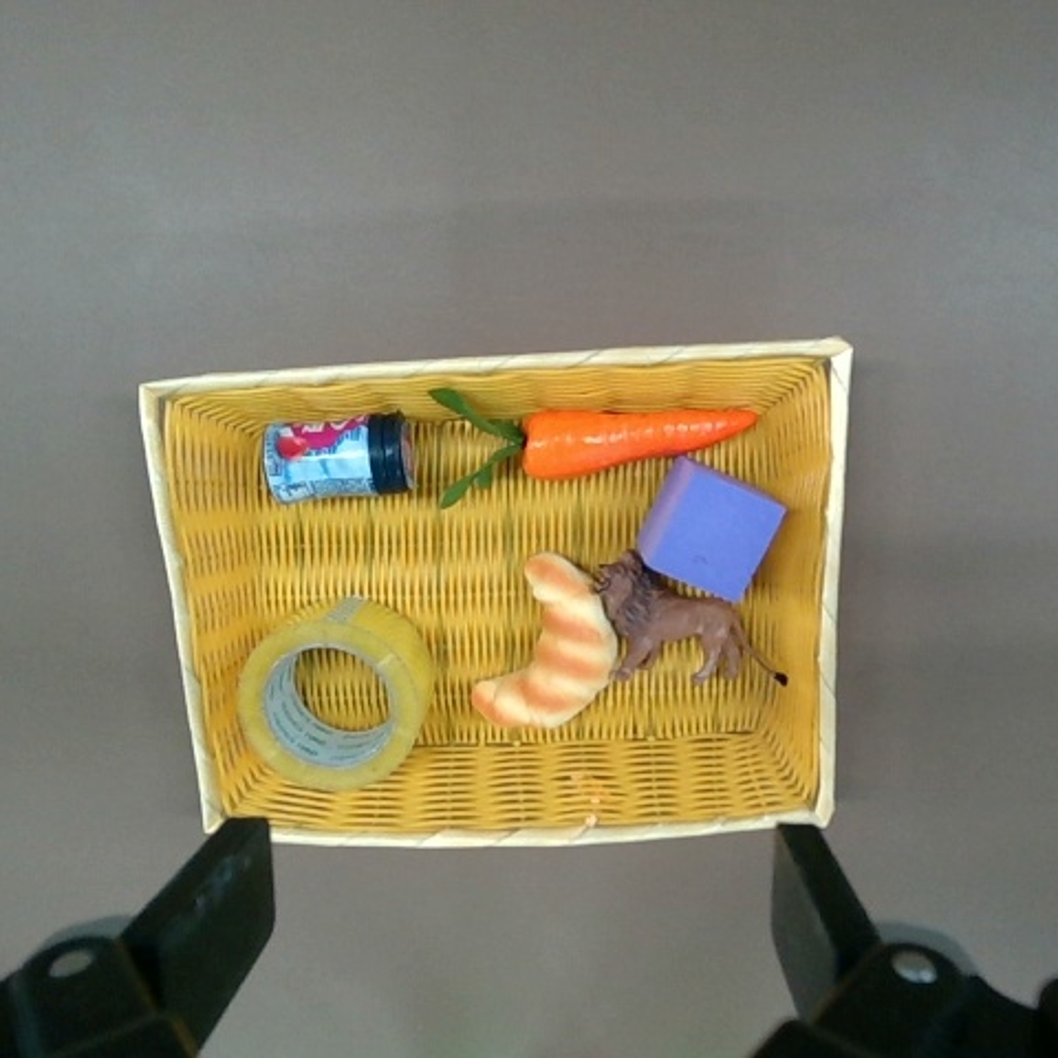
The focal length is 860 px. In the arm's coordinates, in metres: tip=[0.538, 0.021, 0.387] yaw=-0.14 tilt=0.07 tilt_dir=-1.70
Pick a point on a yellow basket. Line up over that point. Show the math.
Yellow basket: pixel (666, 759)
Going straight down, the gripper lands at: (563, 518)
Gap right in the picture ~ 0.064 m
Gap up in the picture ~ -0.158 m
Picture right, in the arm's axes = (cos(yaw), sin(yaw)) = (cos(-0.14), sin(-0.14)) = (0.990, -0.140)
Picture up, in the arm's axes = (-sin(yaw), cos(yaw)) = (0.140, 0.990)
Move = gap right * picture right + gap up * picture up = 0.064 * (0.990, -0.140) + (-0.158) * (0.140, 0.990) = (0.041, -0.165) m
New position = tip + move = (0.538, 0.021) + (0.041, -0.165) = (0.579, -0.144) m
Length of the move = sqrt(0.041**2 + (-0.165)**2) = 0.170 m
Lined up to begin with (within 0.02 m)? 0.170 >= 0.02, so no
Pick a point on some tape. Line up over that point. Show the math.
Tape: pixel (309, 750)
Going straight down, the gripper lands at: (563, 518)
Gap right in the picture ~ -0.161 m
Gap up in the picture ~ -0.139 m
Picture right, in the arm's axes = (cos(yaw), sin(yaw)) = (cos(-0.14), sin(-0.14)) = (0.990, -0.140)
Picture up, in the arm's axes = (-sin(yaw), cos(yaw)) = (0.140, 0.990)
Move = gap right * picture right + gap up * picture up = -0.161 * (0.990, -0.140) + (-0.139) * (0.140, 0.990) = (-0.179, -0.115) m
New position = tip + move = (0.538, 0.021) + (-0.179, -0.115) = (0.359, -0.094) m
Length of the move = sqrt((-0.179)**2 + (-0.115)**2) = 0.213 m
Lined up to begin with (within 0.02 m)? 0.213 >= 0.02, so no
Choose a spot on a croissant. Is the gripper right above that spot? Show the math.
Croissant: pixel (574, 655)
Going straight down, the gripper lands at: (563, 518)
Gap right in the picture ~ 0.005 m
Gap up in the picture ~ -0.081 m
Picture right, in the arm's axes = (cos(yaw), sin(yaw)) = (cos(-0.14), sin(-0.14)) = (0.990, -0.140)
Picture up, in the arm's axes = (-sin(yaw), cos(yaw)) = (0.140, 0.990)
Move = gap right * picture right + gap up * picture up = 0.005 * (0.990, -0.140) + (-0.081) * (0.140, 0.990) = (-0.006, -0.081) m
New position = tip + move = (0.538, 0.021) + (-0.006, -0.081) = (0.532, -0.060) m
Length of the move = sqrt((-0.006)**2 + (-0.081)**2) = 0.081 m
Lined up (within 0.02 m)? 0.081 >= 0.02, so no
